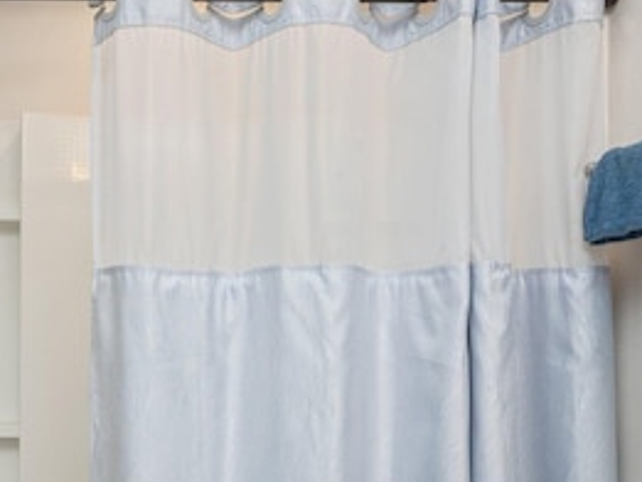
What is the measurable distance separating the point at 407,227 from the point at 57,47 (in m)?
1.46

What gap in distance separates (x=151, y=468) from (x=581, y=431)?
76 centimetres

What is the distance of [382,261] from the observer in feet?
4.25

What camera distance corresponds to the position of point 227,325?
1.22 metres

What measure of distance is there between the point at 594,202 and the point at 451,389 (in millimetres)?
390

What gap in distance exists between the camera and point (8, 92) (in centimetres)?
213

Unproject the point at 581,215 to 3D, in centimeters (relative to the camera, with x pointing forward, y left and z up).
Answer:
(137, -45, 3)

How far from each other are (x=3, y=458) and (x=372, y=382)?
1352mm

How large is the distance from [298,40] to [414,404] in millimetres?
690

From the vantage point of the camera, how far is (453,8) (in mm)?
1369

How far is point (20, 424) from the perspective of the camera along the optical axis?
185cm

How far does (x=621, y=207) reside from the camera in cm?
122

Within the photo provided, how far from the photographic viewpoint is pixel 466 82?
4.41ft

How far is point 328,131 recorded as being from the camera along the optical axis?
1.29 metres

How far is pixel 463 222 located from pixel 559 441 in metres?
0.43

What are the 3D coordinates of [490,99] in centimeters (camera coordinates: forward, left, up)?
(136, -28, 24)

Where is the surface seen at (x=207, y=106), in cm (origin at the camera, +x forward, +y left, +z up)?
(128, 22, 24)

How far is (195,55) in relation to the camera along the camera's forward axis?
1.28m
